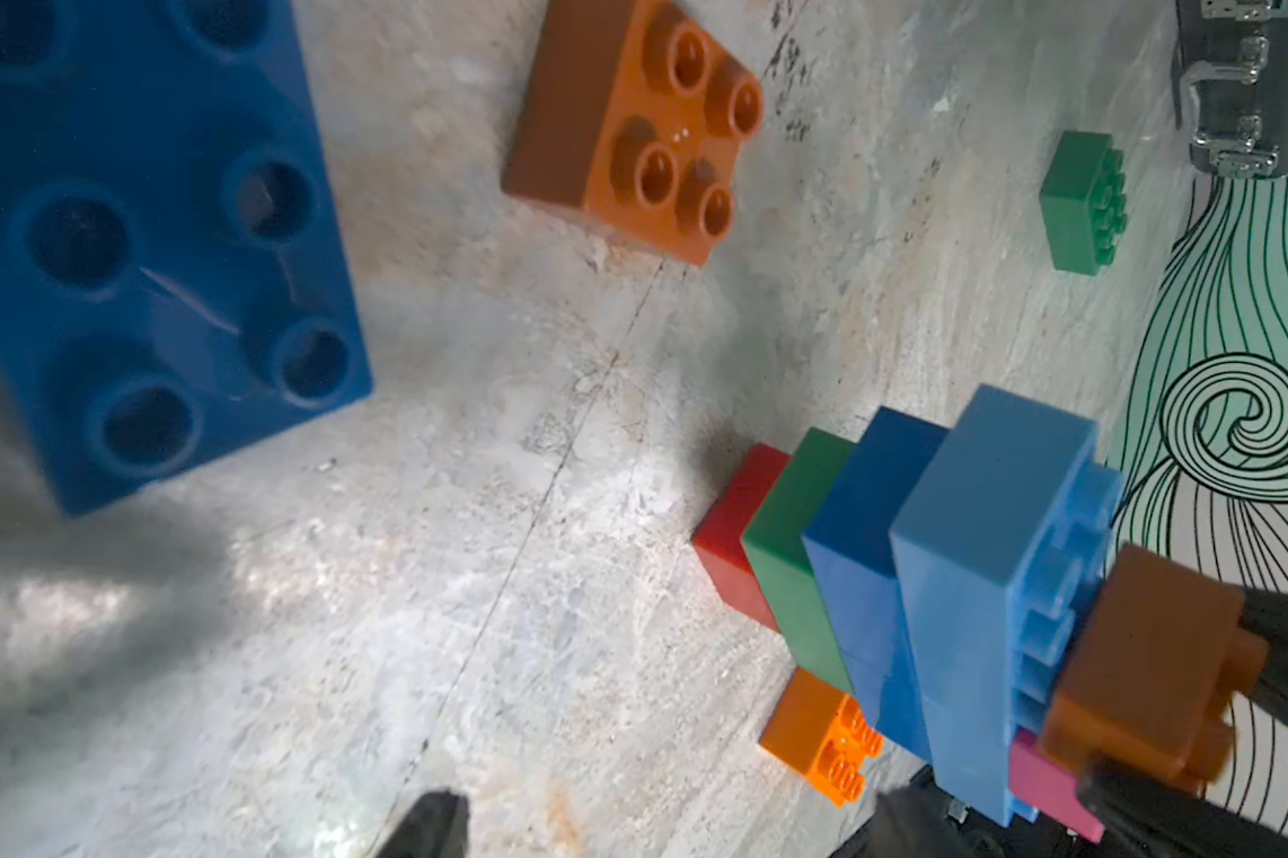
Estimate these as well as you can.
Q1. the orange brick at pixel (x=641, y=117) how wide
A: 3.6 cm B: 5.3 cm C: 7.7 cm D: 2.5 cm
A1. A

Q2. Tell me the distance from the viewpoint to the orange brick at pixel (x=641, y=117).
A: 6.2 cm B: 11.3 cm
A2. B

